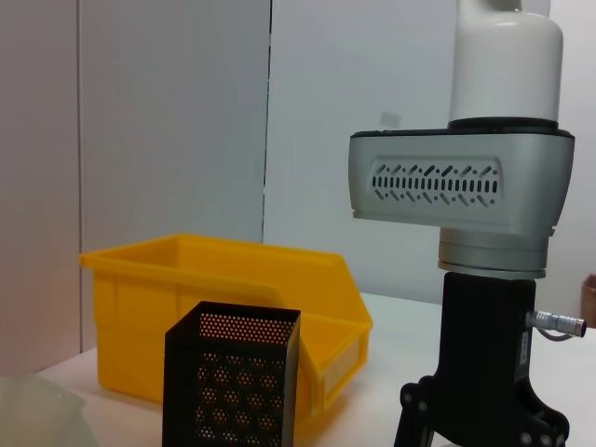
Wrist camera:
Prompt: Distance, the point at (469, 272) to the yellow bin at (141, 318)?
Response: 0.290m

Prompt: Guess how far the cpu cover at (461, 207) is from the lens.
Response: Cpu cover not visible

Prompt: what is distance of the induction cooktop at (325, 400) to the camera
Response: Not in this picture

